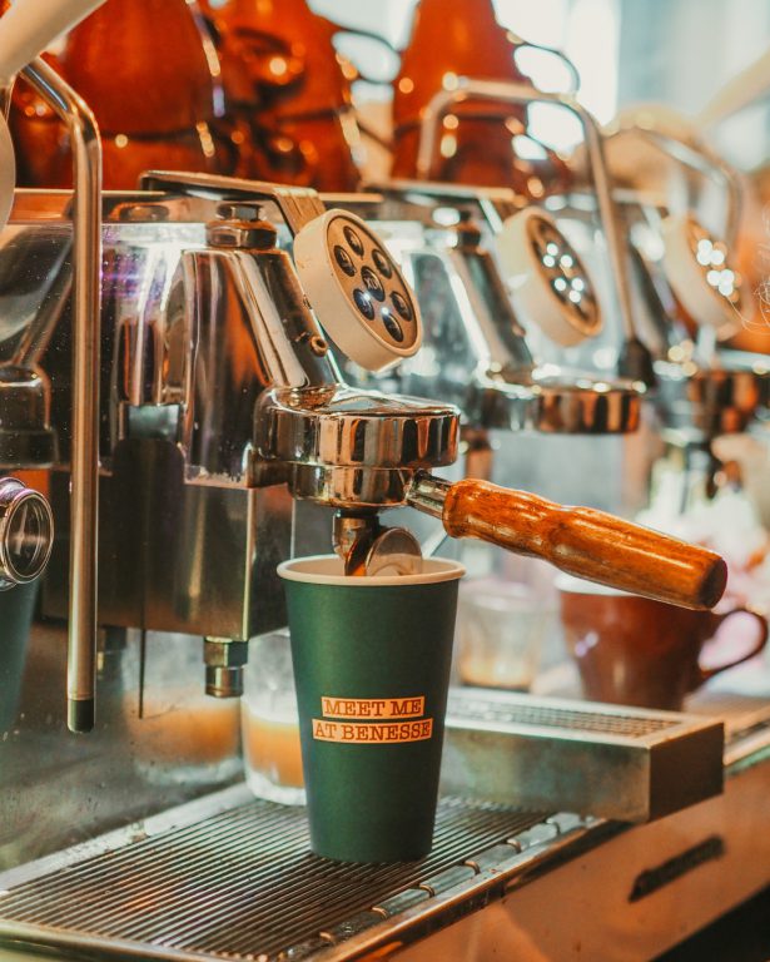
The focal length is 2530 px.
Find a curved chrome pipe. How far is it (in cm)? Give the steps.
Location: (83, 390)
Opposite edges: (58, 74), (88, 730)
Span in pixels = √((88 - 58)² + (730 - 74)²) = 657 px
Physical span ≈ 28.3 cm
Distance = focal length × physical span / span in pixels = 2530 × 28.3 / 657 = 109.0 cm
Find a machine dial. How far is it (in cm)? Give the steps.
Location: (357, 289)
Opposite edges: (316, 218), (397, 360)
Span in pixels = √((397 - 316)² + (360 - 218)²) = 163 px
Physical span ≈ 7.4 cm
Distance = focal length × physical span / span in pixels = 2530 × 7.4 / 163 = 114.9 cm
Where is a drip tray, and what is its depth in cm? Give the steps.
Location: (580, 755)
Opposite edges: (445, 743), (723, 768)
Span in pixels = √((723 - 445)² + (768 - 743)²) = 279 px
Physical span ≈ 14.2 cm
Distance = focal length × physical span / span in pixels = 2530 × 14.2 / 279 = 128.8 cm
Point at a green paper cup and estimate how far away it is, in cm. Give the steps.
Location: (371, 702)
Opposite edges: (371, 579), (373, 859)
Span in pixels = √((373 - 371)² + (859 - 579)²) = 280 px
Physical span ≈ 12.7 cm
Distance = focal length × physical span / span in pixels = 2530 × 12.7 / 280 = 114.8 cm
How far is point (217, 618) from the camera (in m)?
1.19
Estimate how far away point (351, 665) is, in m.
1.14
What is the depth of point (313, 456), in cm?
113.4
